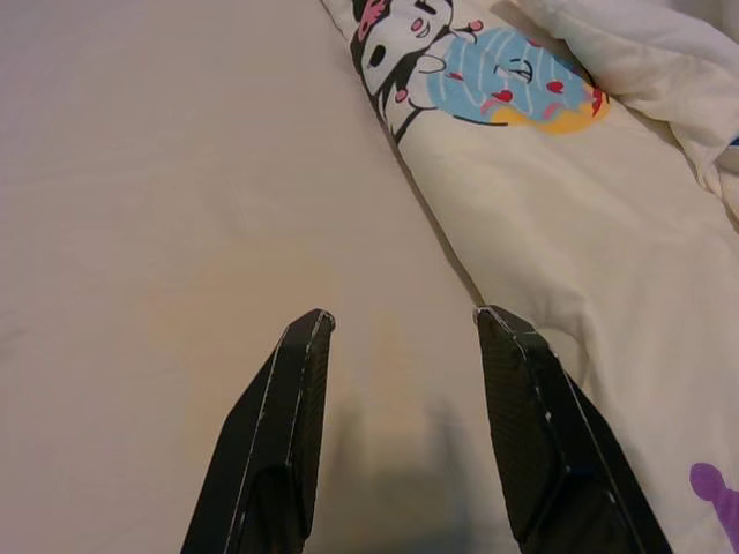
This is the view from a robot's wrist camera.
The surface at x=31, y=115 sits 0.420 metres from the camera.
The surface at x=453, y=141 sits 0.277 metres from the camera.
The surface at x=166, y=142 sits 0.369 metres from the camera.
The surface at x=566, y=382 sits 0.079 metres from the camera.
The surface at x=179, y=127 sits 0.380 metres from the camera.
The surface at x=286, y=479 sits 0.069 metres from the camera.
